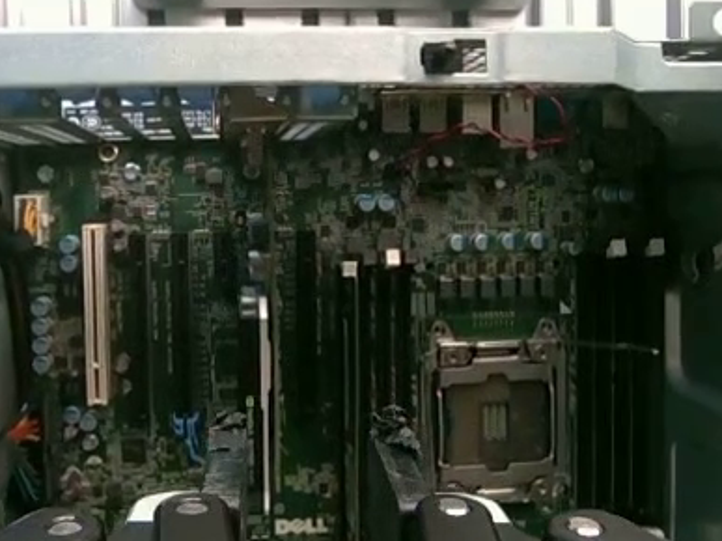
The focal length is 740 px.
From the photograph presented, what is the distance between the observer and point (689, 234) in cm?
37.6

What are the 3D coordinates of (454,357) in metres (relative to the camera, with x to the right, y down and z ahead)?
(0.046, 0.043, 0.380)

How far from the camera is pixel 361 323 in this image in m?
0.37

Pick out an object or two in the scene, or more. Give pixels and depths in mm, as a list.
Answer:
- motherboard (165, 331): 356 mm
- CPU socket (497, 411): 389 mm

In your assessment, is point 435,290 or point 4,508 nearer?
point 4,508

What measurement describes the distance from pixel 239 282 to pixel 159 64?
0.17m

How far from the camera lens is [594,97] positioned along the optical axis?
0.37 m

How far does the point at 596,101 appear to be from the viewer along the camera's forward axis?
0.37m

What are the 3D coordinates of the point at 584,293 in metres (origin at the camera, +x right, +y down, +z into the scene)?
(0.114, 0.011, 0.394)

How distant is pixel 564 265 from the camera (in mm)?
391

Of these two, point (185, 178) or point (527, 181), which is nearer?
point (185, 178)

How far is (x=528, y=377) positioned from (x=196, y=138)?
8.08 inches

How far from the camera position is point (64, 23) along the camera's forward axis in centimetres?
35.0

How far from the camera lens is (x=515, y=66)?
8.71 inches

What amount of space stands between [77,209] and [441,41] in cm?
20.9

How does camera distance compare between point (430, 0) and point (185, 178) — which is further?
point (430, 0)

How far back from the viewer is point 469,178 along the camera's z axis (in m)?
0.38

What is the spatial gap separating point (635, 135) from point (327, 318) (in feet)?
0.61
